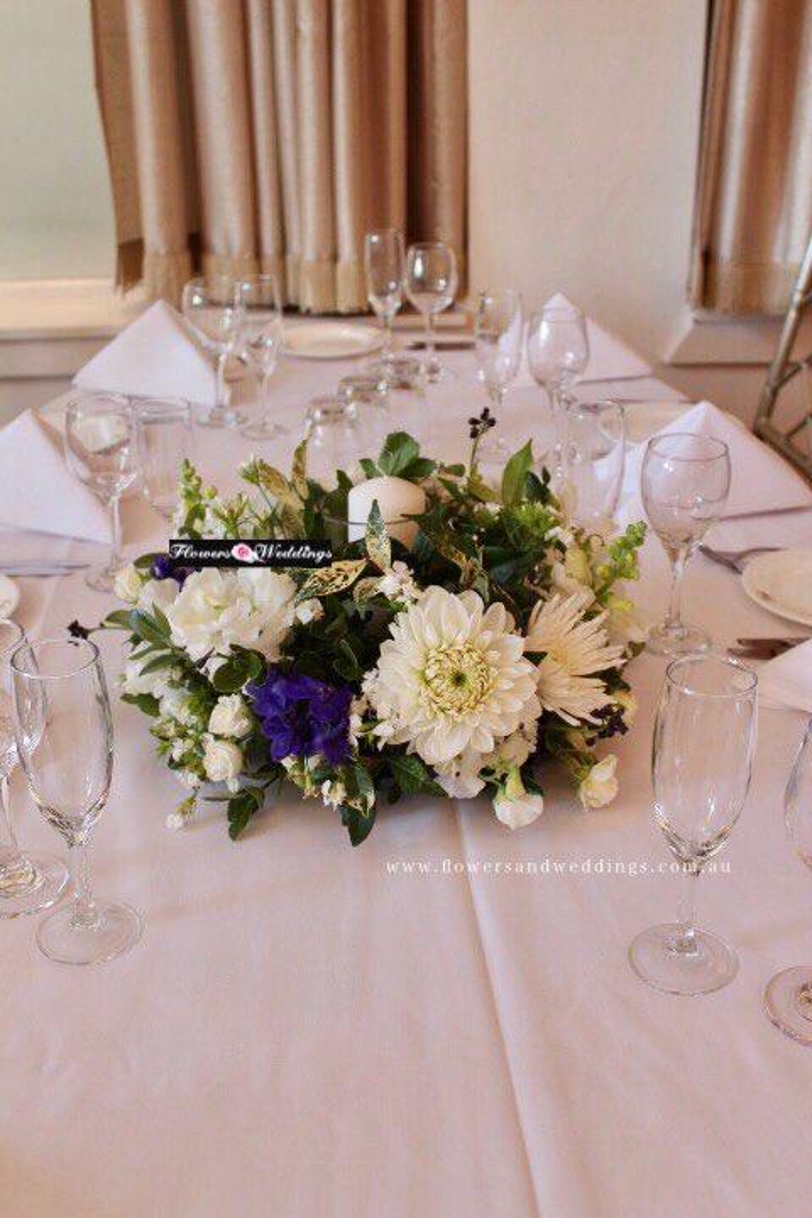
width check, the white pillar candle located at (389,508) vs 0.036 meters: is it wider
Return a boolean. True
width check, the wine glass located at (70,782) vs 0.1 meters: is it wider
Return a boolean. False
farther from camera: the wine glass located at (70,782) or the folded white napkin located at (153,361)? The folded white napkin
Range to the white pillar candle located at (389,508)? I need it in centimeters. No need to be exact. Roughly 156 centimeters
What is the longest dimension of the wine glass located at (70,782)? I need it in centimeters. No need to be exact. Roughly 23 centimeters
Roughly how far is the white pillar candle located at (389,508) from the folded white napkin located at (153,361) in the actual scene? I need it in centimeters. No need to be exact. Roughly 101 centimeters
